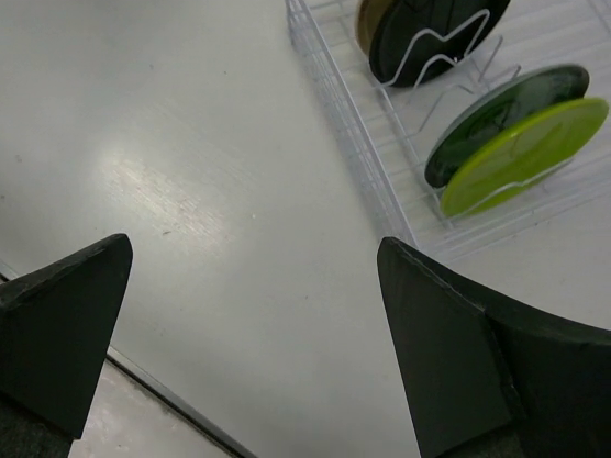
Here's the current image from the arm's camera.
(1) To protect a centred gripper from the lime green plate at (551, 134), on which side should a bumper pad go, left or right?
Solution: right
(2) Suppose a sheet of paper hides the photo's left half. Would most of the lime green plate at (551, 134) be hidden?
Solution: no
